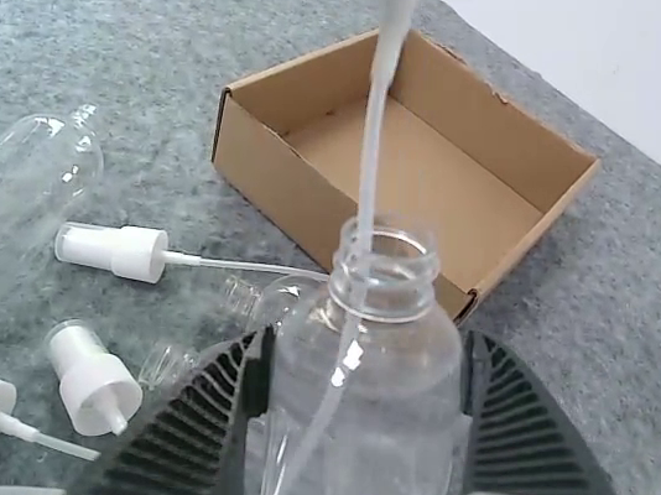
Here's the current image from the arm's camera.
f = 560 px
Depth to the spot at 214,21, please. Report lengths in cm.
37.7 centimetres
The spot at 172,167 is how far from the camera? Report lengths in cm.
29.3 centimetres
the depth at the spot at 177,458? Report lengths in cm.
9.1 centimetres
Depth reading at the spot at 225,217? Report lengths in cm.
28.0 centimetres
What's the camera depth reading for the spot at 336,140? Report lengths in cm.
32.6 centimetres
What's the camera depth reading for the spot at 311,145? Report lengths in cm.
31.9 centimetres
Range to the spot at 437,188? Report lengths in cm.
31.7 centimetres
